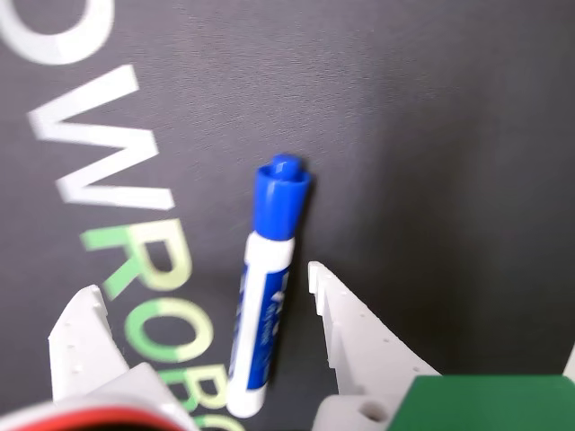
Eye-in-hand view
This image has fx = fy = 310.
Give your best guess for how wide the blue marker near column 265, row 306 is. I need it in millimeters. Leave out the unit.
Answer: 17
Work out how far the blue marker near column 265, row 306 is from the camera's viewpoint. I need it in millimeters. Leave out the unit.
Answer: 118
